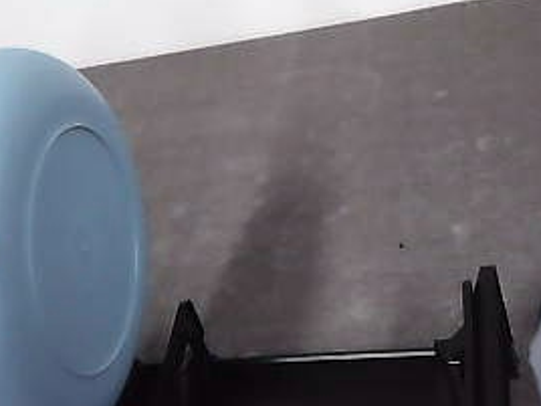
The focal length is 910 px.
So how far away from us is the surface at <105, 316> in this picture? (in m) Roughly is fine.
0.45 meters.
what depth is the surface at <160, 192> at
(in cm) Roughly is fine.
Around 73 centimeters.
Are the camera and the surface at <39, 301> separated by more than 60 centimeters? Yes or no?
no
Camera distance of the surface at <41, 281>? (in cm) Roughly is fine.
It's roughly 40 centimeters from the lens.
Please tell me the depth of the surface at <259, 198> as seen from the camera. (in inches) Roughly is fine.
27 inches.
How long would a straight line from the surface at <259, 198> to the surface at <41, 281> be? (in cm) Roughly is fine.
Somewhere around 30 centimeters.
